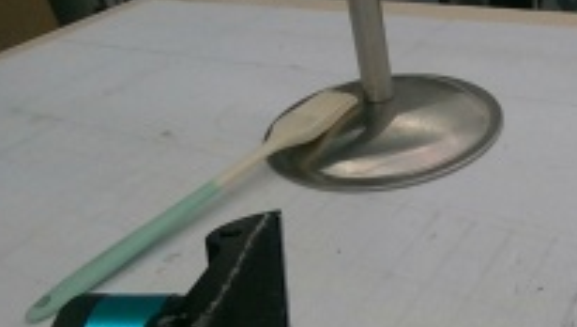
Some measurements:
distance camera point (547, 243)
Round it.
0.25 meters
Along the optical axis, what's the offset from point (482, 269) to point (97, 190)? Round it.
0.14 meters
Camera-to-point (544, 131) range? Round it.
0.34 meters
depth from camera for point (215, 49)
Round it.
0.57 meters
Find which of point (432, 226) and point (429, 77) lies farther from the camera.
point (429, 77)
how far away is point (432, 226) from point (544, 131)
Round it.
0.11 meters
